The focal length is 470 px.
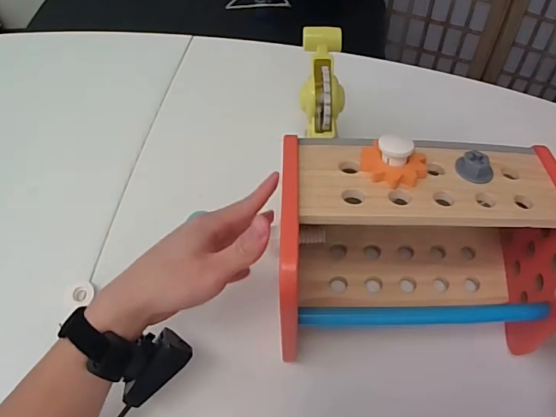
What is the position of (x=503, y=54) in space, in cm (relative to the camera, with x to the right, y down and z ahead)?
(66.9, -46.1, 121.0)

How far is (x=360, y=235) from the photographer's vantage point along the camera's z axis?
47.3 cm

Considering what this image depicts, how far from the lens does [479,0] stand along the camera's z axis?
1079 mm

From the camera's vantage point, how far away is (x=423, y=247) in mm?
467

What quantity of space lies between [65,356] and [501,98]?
643 millimetres

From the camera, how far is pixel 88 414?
31.9 cm

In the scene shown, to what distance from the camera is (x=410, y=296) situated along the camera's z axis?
445 mm

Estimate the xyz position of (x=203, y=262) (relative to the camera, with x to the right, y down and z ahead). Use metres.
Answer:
(-0.054, 0.039, 0.331)

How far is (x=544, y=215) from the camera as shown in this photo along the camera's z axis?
0.33 metres

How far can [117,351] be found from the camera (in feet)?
1.06

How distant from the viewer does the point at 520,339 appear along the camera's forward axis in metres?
0.42

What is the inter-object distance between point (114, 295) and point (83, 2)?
127.5cm

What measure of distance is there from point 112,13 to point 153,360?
1.21 metres

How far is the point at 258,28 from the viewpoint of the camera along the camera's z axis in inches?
45.16

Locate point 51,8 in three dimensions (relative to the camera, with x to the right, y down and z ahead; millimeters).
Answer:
(-693, -640, 1238)
